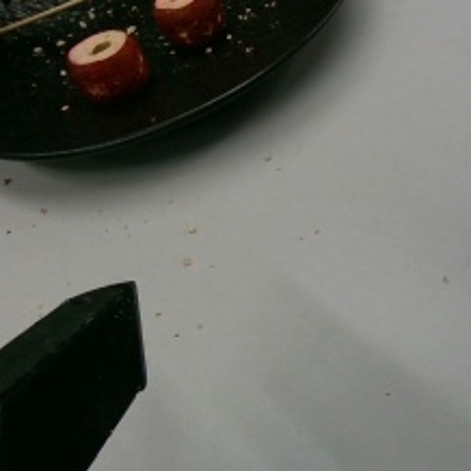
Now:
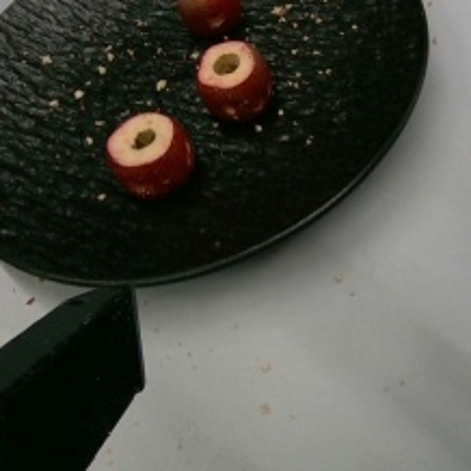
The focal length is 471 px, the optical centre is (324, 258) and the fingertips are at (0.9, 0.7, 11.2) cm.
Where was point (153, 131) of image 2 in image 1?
[108, 42]
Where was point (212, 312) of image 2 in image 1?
[153, 193]
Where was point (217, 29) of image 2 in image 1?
out of view
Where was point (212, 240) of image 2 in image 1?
[150, 119]
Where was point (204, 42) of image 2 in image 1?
out of view
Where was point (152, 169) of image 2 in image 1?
[103, 67]
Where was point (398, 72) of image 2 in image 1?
out of view
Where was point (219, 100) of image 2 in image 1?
[171, 21]
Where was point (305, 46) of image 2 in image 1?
out of view
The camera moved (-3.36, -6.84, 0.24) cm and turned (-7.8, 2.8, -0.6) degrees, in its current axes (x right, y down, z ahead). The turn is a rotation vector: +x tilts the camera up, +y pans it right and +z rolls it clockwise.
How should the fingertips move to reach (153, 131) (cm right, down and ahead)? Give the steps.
Same point in image 1: (108, 42)
Lens distortion: small
Without the rotation = (108, 42) rotated by (7.8, -2.8, 0.6) degrees = (64, -51)
Disparity in y = -51 - 131 = -182 px
Pixels from centre = -51 - 258 = -309 px
Depth = (focal length × move down - pixels from centre × move ahead) / disparity = (471 × (-6.84) - (-309) × 0.24) / (-182) = (-3221.64 - (-74.16)) / (-182) = -3147.48 / (-182) = 17.3 cm
Right of the camera = (x - centre x) × depth / focal length = (153 - 324) × 17.3 / 471 = -6.3 cm
Down from the camera = (y - centre y) × depth / focal length = (131 - 258) × 17.3 / 471 = -4.7 cm
Offset = (right, down, depth) - fingertips = (-6.3, -4.7, 17.3) - (0.9, 0.7, 11.2) = (-7.2, -5.4, 6.1) cm
Would closing now pinch that exact spot? no
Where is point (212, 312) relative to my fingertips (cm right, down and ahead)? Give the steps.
Same point in image 1: (153, 193)
Lens distortion: small
Without the rotation = (153, 193) rotated by (7.8, -2.8, 0.6) degrees = (122, 122)
Disparity in y = 122 - 312 = -190 px
Pixels from centre = 122 - 258 = -136 px
Depth = (focal length × move down - pixels from centre × move ahead) / disparity = (471 × (-6.84) - (-136) × 0.24) / (-190) = (-3221.64 - (-32.64)) / (-190) = -3189 / (-190) = 16.8 cm
Right of the camera = (x - centre x) × depth / focal length = (212 - 324) × 16.8 / 471 = -4.0 cm
Down from the camera = (y - centre y) × depth / focal length = (312 - 258) × 16.8 / 471 = 1.9 cm
Offset = (right, down, depth) - fingertips = (-4.0, 1.9, 16.8) - (0.9, 0.7, 11.2) = (-4.9, 1.2, 5.6) cm
Would closing now pinch that exact spot? no
